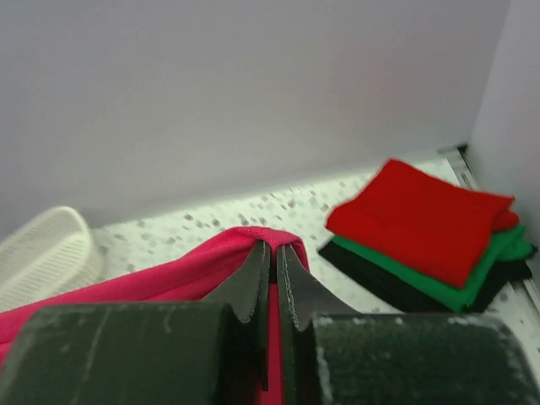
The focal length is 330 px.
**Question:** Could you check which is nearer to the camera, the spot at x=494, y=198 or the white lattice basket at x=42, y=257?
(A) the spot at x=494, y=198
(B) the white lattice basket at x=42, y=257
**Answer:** (A) the spot at x=494, y=198

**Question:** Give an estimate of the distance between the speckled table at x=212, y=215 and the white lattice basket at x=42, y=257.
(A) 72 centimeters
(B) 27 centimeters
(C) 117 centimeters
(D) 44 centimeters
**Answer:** (D) 44 centimeters

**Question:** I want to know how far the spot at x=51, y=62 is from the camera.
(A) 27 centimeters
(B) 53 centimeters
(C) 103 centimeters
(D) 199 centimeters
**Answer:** (B) 53 centimeters

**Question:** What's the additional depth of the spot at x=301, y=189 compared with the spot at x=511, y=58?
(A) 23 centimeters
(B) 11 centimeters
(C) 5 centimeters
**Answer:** (A) 23 centimeters

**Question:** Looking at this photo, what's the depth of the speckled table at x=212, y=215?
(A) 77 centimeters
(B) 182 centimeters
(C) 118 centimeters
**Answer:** (A) 77 centimeters

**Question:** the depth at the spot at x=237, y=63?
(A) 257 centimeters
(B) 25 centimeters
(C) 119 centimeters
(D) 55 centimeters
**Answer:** (D) 55 centimeters

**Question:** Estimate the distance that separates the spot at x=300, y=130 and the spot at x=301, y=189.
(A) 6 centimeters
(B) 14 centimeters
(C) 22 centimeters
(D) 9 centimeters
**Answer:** (B) 14 centimeters

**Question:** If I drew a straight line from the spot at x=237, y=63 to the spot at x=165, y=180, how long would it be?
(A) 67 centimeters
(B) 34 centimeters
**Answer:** (B) 34 centimeters

